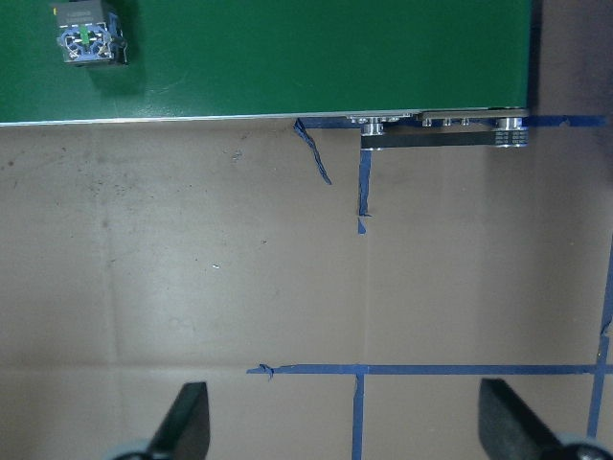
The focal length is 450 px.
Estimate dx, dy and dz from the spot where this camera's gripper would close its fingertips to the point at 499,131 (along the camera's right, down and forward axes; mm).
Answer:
(132, -131, 174)

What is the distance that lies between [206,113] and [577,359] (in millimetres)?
421

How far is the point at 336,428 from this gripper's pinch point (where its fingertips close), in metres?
0.336

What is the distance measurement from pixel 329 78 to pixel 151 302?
0.273 meters

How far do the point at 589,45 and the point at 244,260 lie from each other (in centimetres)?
36.4

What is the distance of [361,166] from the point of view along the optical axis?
0.410m

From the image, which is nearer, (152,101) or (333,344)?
(152,101)

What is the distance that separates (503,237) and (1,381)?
526 millimetres

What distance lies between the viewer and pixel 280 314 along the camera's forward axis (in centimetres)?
43.9

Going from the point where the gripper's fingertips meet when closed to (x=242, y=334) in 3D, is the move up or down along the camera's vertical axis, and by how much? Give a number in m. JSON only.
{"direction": "down", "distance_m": 0.047}

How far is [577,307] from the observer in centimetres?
43.2

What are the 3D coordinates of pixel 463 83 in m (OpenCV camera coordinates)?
(0.114, -0.108, 0.329)

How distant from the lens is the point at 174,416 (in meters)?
0.122

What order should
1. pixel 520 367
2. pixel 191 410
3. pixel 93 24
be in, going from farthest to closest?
1. pixel 520 367
2. pixel 93 24
3. pixel 191 410

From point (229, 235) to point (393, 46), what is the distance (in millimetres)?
219

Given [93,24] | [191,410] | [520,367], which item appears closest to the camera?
[191,410]

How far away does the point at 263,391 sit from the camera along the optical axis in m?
0.455

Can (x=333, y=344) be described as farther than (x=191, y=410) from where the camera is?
Yes

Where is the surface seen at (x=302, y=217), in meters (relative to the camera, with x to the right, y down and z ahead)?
(-0.006, -0.012, 0.421)

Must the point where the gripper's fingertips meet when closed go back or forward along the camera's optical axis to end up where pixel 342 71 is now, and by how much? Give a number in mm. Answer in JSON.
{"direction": "forward", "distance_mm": 168}

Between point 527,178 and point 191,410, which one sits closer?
point 191,410

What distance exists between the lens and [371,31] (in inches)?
12.74

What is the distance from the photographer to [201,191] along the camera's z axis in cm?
41.7

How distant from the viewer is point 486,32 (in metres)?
0.323

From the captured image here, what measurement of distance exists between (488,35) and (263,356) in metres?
0.344

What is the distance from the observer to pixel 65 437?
46.9cm

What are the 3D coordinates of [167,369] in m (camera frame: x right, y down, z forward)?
(-0.144, 0.142, 0.452)
